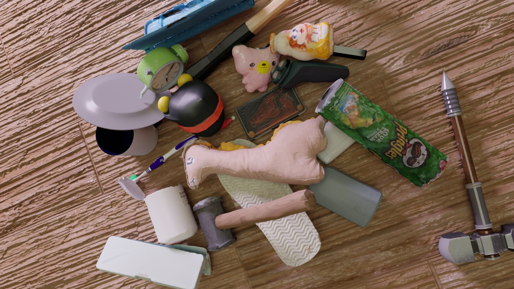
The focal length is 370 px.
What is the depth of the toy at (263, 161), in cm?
66.4
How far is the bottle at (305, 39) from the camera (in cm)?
63.5
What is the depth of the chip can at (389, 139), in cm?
61.7
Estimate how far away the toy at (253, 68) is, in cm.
68.5
